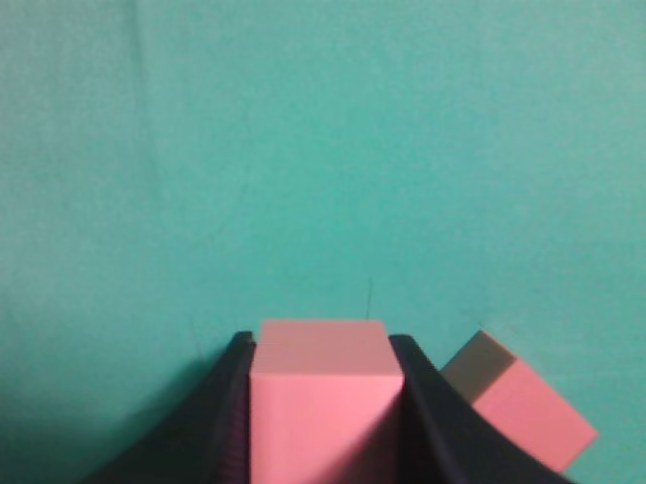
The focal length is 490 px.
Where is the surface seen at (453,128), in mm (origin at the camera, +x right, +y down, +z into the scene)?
(39, -29, 153)

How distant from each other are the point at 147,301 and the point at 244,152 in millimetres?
56

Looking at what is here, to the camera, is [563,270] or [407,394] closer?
[407,394]

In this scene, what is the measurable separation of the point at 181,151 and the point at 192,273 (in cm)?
3.8

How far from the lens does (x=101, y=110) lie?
15.3 cm

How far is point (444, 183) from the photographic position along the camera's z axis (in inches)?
6.04

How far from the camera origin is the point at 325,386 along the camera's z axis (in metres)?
0.10

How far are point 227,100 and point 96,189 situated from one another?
1.93 inches

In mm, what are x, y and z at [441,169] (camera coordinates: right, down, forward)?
(36, -17, 153)

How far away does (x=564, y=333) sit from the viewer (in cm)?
15.8

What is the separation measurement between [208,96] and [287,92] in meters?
0.02

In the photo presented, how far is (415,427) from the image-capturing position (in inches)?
3.12

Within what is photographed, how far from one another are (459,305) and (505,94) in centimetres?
6.7

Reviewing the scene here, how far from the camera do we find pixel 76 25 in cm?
15.2

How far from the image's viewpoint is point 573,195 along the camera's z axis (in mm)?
155

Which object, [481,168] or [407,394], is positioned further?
[481,168]

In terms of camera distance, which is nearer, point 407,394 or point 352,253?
point 407,394

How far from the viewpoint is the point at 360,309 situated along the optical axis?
156 millimetres

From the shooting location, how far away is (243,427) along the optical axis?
0.263 feet

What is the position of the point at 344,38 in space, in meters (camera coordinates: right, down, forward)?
(0.006, -0.056, 0.151)
